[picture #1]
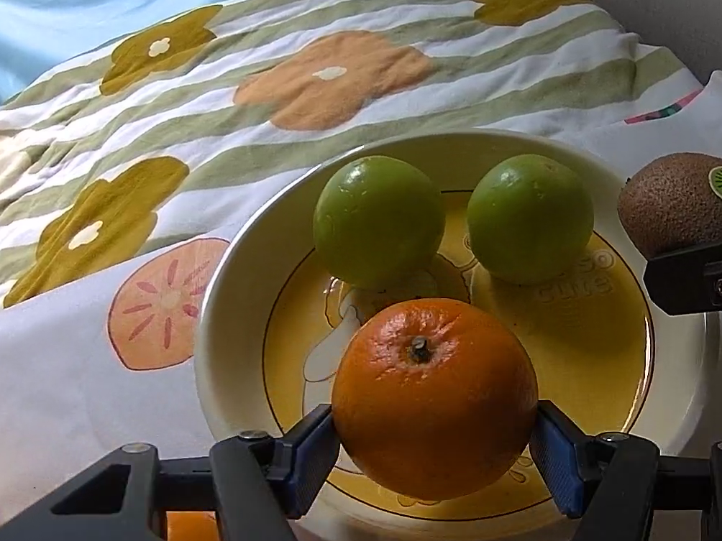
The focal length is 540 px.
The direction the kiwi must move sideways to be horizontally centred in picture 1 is left.
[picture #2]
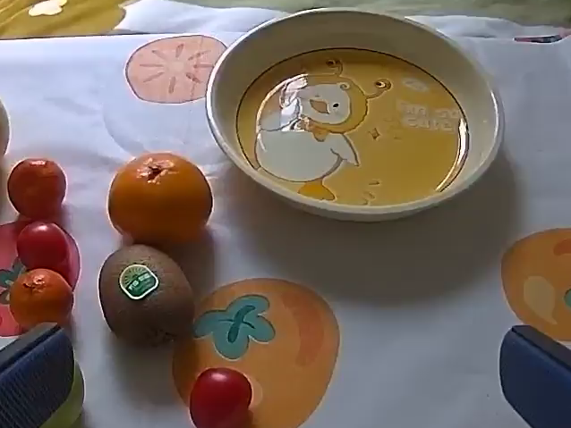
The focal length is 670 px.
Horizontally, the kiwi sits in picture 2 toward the left.
